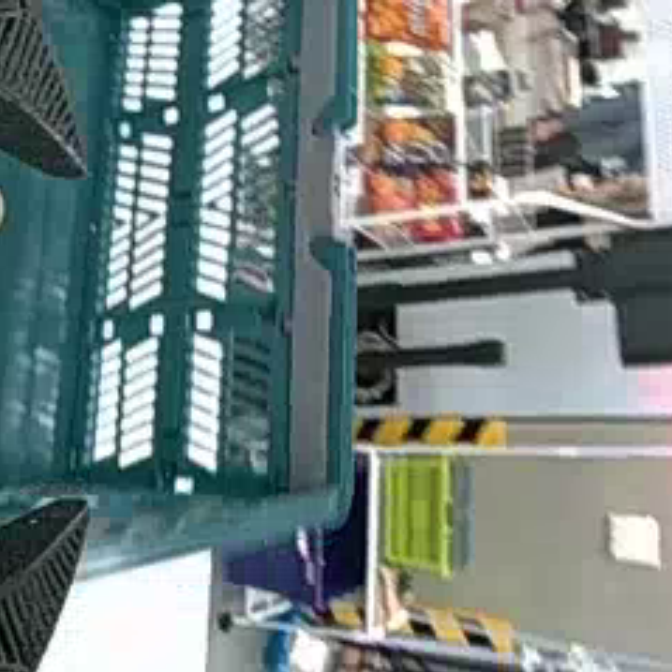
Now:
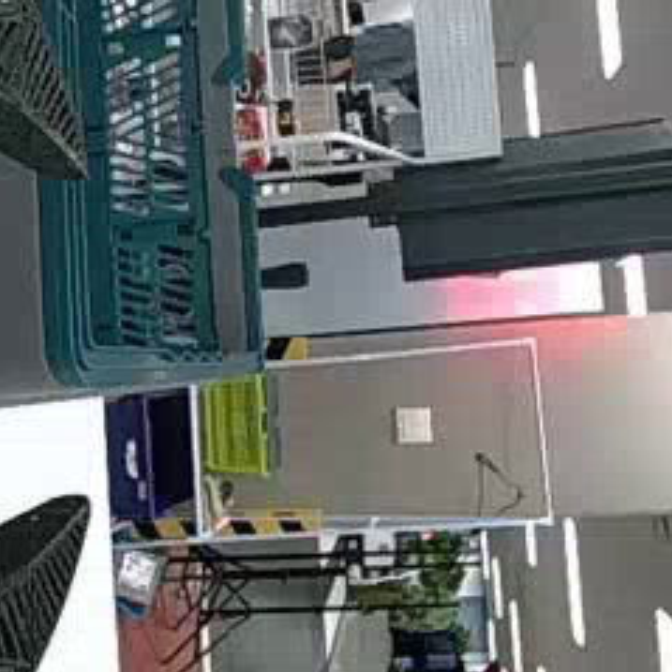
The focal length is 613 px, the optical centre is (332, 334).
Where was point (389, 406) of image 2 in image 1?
[600, 512]
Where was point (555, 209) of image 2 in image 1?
out of view
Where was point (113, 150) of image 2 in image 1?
[200, 219]
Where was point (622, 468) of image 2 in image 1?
out of view
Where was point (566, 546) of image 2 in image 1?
out of view
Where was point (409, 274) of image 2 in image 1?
[627, 357]
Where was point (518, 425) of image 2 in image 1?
out of view
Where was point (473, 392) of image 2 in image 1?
out of view
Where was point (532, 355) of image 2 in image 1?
out of view
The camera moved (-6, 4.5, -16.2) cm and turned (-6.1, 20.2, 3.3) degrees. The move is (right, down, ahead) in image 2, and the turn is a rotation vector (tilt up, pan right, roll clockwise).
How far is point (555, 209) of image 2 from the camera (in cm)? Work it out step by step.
In image 1: out of view, so can't triangulate
Estimated depth ~ 150.5 cm
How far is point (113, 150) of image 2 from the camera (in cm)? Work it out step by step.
In image 1: (200, 219)
Lens distortion: small
Without the rotation = (200, 219) rotated by (6.1, -20.2, -3.3) degrees = (-75, 141)
Shift in x = -75 - 113 = -188 px
Pixels from centre = -75 - 332 = -407 px
Depth = (focal length * move right - pixels from centre * move ahead) / shift = (613 * (-6) - (-407) * (-16.2)) / (-188) = (-3678 - 6593.4) / (-188) = -10271.4 / (-188) = 54.6 cm
